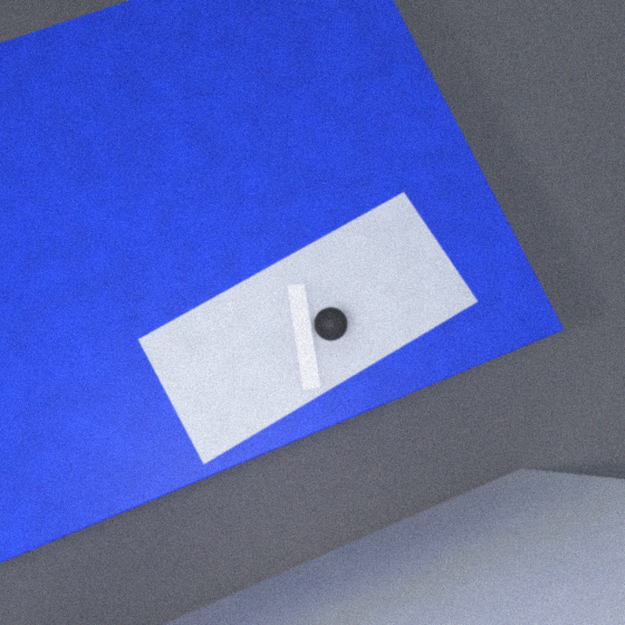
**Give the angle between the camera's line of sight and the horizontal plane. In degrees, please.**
77 deg

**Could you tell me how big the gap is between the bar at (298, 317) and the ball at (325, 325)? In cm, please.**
1.2 cm

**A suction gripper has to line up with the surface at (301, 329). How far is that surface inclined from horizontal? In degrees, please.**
0 deg

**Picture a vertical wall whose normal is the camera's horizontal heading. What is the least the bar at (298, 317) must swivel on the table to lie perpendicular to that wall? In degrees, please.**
9 deg

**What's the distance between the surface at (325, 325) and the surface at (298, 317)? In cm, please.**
8.1 cm

